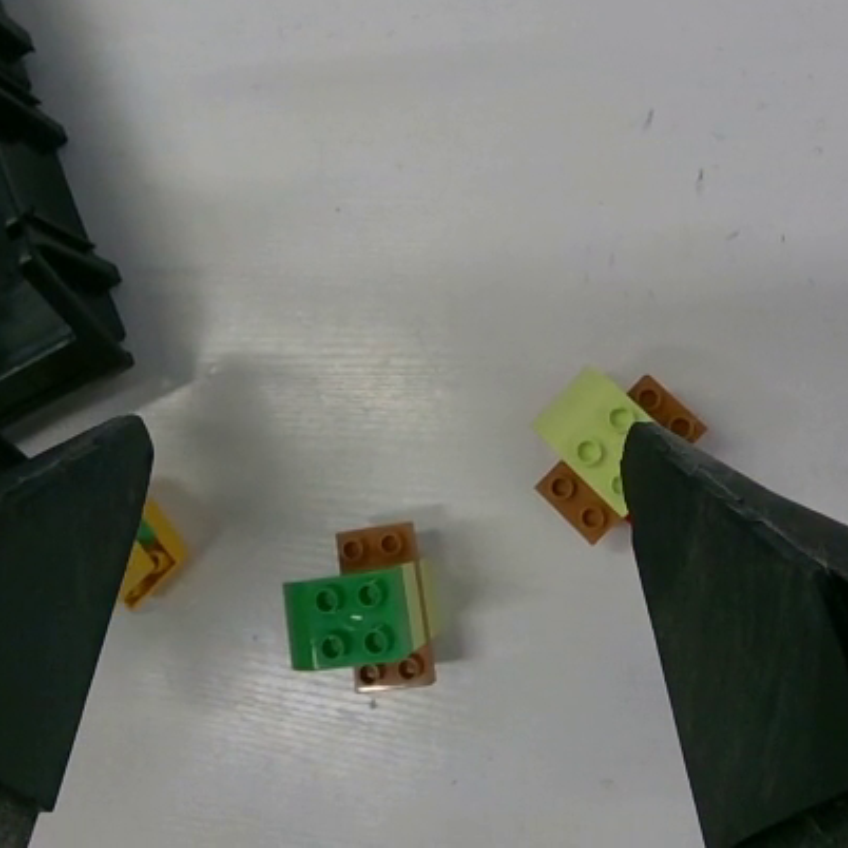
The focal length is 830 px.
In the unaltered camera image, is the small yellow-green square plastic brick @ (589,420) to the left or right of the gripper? right
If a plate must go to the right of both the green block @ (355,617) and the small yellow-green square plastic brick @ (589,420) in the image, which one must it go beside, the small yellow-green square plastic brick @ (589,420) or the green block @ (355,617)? the small yellow-green square plastic brick
